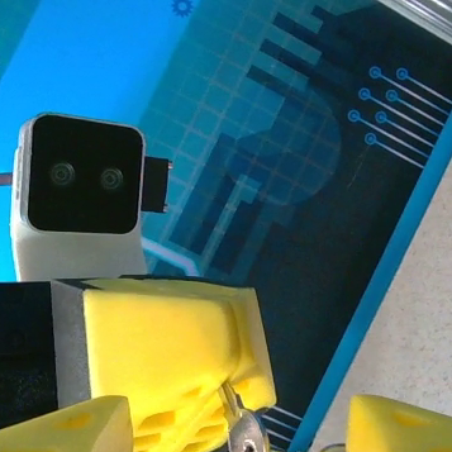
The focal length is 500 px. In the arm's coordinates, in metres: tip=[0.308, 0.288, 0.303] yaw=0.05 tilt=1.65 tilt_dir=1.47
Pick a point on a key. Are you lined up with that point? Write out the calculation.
Key: at (247, 442)
Spot straight below the gripper: right of the picture
Gap right in the picture ≈ -0.010 m
Gap up in the picture ≈ 0.008 m
Picture right, in the arm's axes = (cos(yaw), sin(yaw)) = (cos(0.05), sin(0.05)) = (0.999, 0.050)
Picture up, in the arm's axes = (-sin(yaw), cos(yaw)) = (-0.050, 0.999)
Move = gap right × picture right + gap up × picture up = -0.010 × (0.999, 0.050) + 0.008 × (-0.050, 0.999) = (-0.010, 0.007) m
Goal = tip + move = (0.308, 0.288) + (-0.010, 0.007) = (0.298, 0.295) m
Length of the move = √((-0.010)² + 0.007²) = 0.012 m
Lined up (within 0.02 m)? 0.012 < 0.02, so yes
